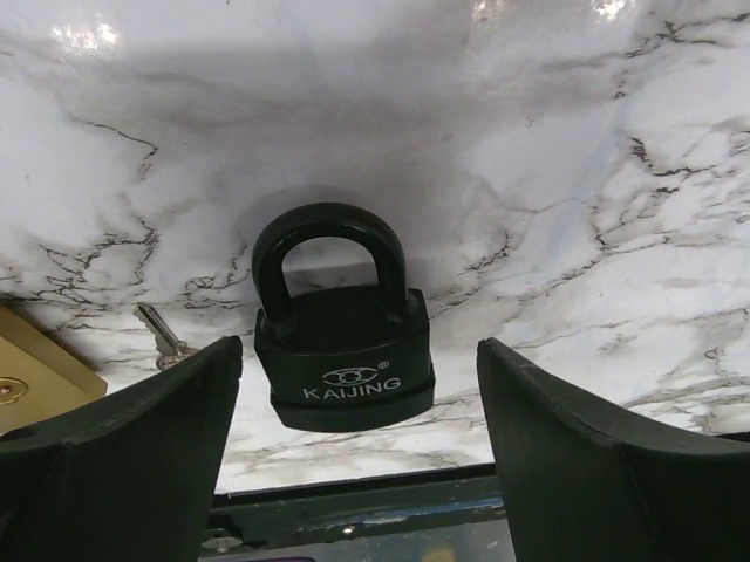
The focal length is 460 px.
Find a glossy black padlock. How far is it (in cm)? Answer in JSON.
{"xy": [343, 340], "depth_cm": 13.4}
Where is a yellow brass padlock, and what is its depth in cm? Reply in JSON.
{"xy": [35, 369], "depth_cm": 14.0}
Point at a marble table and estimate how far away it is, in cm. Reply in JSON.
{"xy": [586, 176], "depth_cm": 12.5}
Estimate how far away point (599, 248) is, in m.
0.150
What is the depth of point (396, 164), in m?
0.115
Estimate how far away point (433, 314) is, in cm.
16.7
